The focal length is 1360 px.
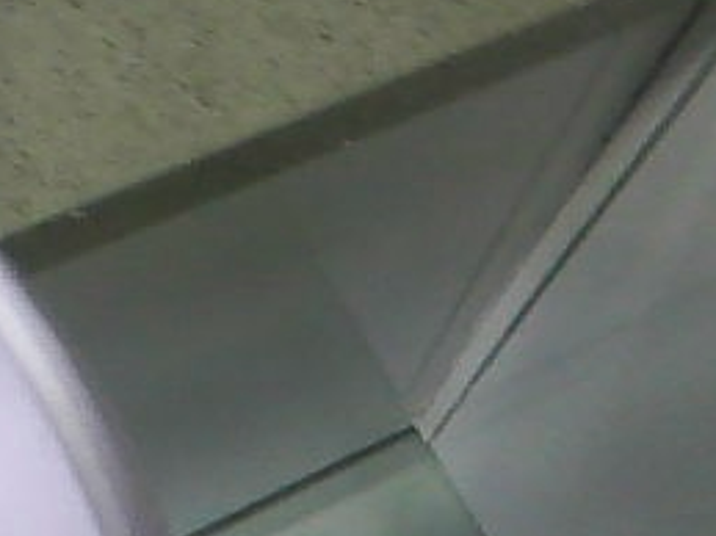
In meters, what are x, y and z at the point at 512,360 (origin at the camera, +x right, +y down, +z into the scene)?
(0.103, 0.063, 0.942)

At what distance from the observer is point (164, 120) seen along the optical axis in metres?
0.456

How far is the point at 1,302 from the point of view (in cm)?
10.5

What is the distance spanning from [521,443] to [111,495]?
2.979ft

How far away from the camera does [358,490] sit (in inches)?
49.21

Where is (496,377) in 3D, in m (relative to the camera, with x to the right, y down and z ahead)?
(0.096, 0.078, 0.985)

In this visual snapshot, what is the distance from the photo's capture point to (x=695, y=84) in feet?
2.137

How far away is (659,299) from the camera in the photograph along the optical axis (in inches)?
29.54

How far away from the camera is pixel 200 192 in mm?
483

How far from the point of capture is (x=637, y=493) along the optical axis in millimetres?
866

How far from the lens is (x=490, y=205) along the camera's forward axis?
0.697 meters

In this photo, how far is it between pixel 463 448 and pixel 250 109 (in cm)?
67.2

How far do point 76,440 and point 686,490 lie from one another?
2.437 feet

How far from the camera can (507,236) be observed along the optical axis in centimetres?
75.6

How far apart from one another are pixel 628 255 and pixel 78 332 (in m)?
0.328

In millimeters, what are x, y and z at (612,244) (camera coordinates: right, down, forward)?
(136, -12, 770)
